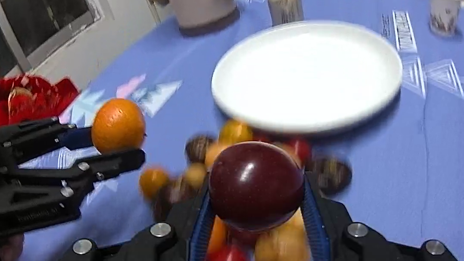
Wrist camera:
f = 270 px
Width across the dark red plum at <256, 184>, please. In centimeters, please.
approx. 3.7 centimeters

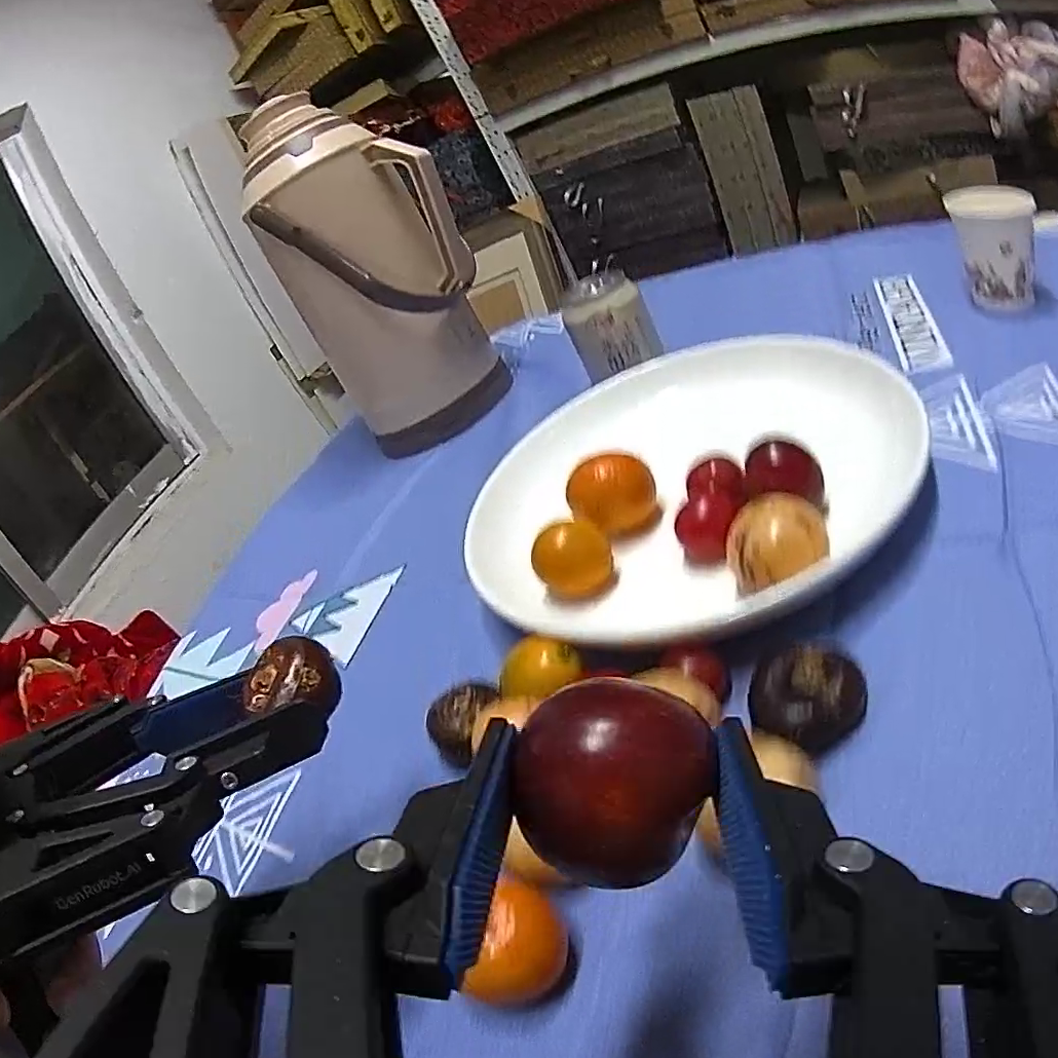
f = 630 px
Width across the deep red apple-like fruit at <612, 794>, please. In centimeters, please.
approx. 3.8 centimeters

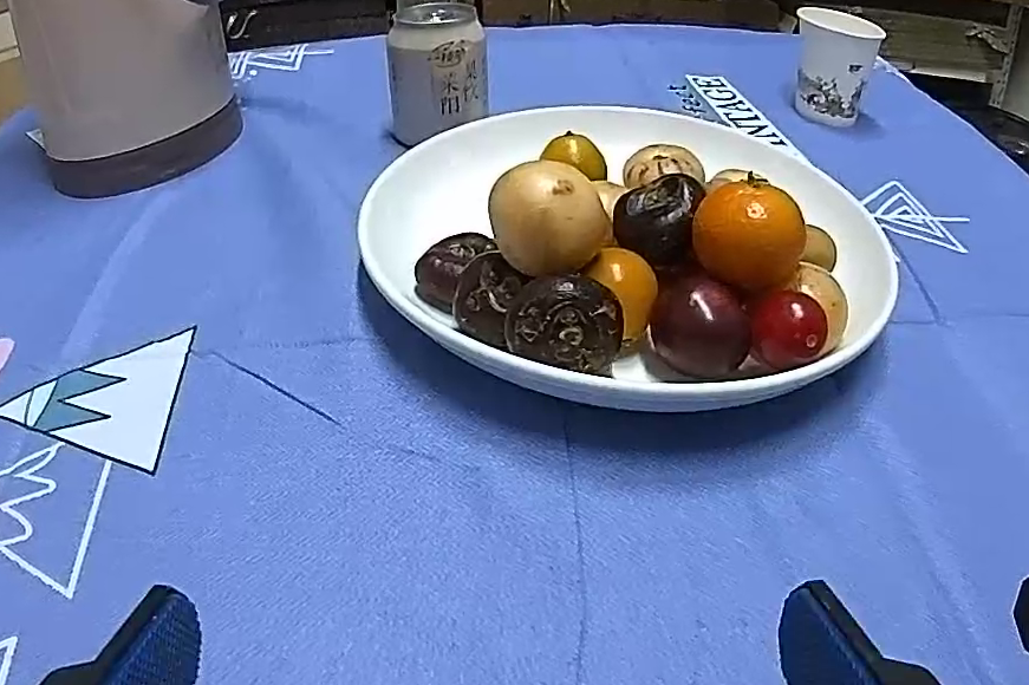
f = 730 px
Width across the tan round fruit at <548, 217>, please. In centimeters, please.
approx. 4.2 centimeters

